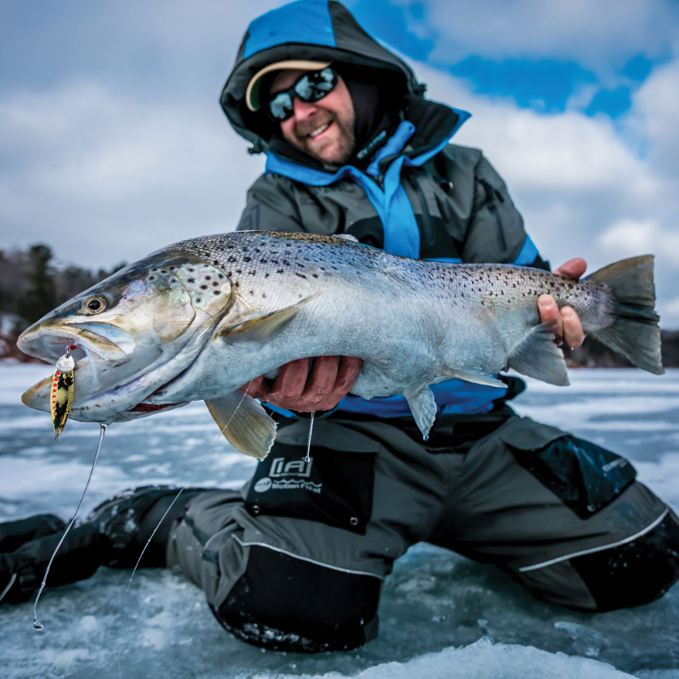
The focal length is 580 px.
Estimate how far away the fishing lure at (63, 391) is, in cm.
44.7
